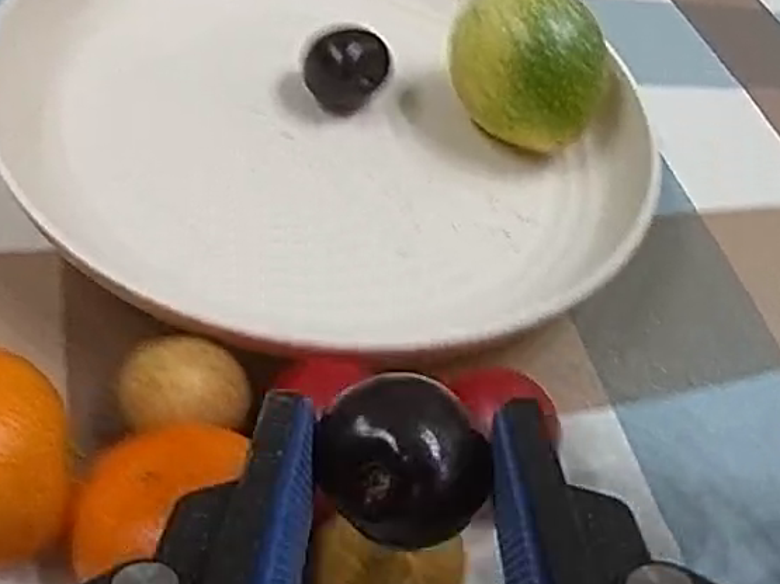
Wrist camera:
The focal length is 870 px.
**If a portrait-mode effect kept the foreground crisp and blurred the background, which of the yellow fruit located at (172, 378) or the small dark fruit located at (398, 447) would end up sharper?
a. the small dark fruit
b. the yellow fruit**
a. the small dark fruit

**If the plate located at (156, 131) is the target, which direction of camera turn would worsen the aim, left or right?
a. left
b. right**
b. right

**If the small dark fruit located at (398, 447) and the yellow fruit located at (172, 378) are sorted by x with reverse=True, which ends up last, the small dark fruit located at (398, 447) or the yellow fruit located at (172, 378)?
a. the yellow fruit
b. the small dark fruit**
a. the yellow fruit

**With fake shallow focus locked on the nearest part of the scene, which of the small dark fruit located at (398, 447) or the yellow fruit located at (172, 378) would look crisper?
a. the small dark fruit
b. the yellow fruit**
a. the small dark fruit

**Looking from the camera, on which side of the yellow fruit located at (172, 378) would you fail to find the small dark fruit located at (398, 447), right or left?
a. right
b. left**
b. left

